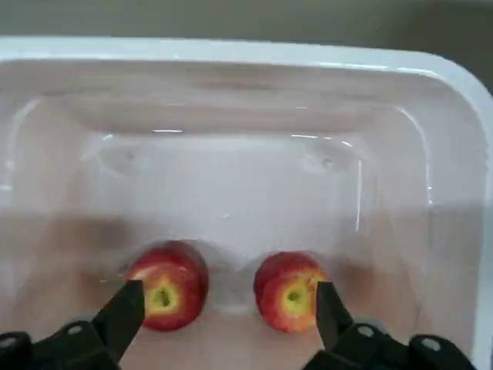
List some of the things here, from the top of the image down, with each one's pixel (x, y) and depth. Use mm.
1. white plastic bin: [377, 164], 307 mm
2. red apple: [173, 274], 247 mm
3. red apple: [285, 284], 246 mm

